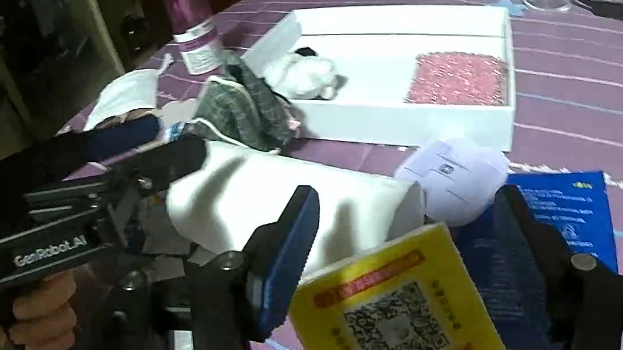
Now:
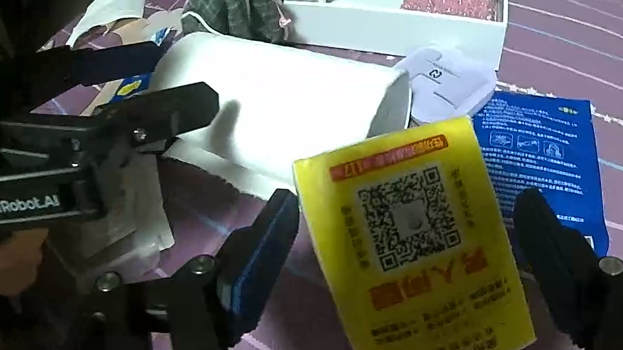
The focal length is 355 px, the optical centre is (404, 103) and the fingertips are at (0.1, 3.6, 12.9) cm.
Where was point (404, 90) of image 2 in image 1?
[411, 196]
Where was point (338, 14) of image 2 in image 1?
[345, 111]
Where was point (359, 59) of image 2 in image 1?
[365, 162]
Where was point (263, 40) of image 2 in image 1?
[274, 146]
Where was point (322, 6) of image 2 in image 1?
[329, 103]
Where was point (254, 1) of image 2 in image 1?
[261, 108]
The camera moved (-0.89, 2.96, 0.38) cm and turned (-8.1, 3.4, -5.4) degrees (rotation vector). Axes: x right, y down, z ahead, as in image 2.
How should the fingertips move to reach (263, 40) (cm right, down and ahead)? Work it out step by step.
In image 1: (274, 146)
Lens distortion: too large to triangulate
Depth by eye ~ 23.8 cm
Right of the camera ~ -10.1 cm
Down from the camera ~ -4.5 cm
From the fingertips = (right, down, depth) - fingertips = (-10.1, -4.5, 23.8) - (0.1, 3.6, 12.9) = (-10.2, -8.1, 10.9) cm
Would the fingertips close on that exact spot? no
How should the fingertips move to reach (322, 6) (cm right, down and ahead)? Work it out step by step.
In image 1: (329, 103)
Lens distortion: too large to triangulate
Depth by eye ~ 24.7 cm
Right of the camera ~ -6.0 cm
Down from the camera ~ -7.1 cm
From the fingertips = (right, down, depth) - fingertips = (-6.0, -7.1, 24.7) - (0.1, 3.6, 12.9) = (-6.1, -10.7, 11.8) cm
Would the fingertips close on that exact spot? no
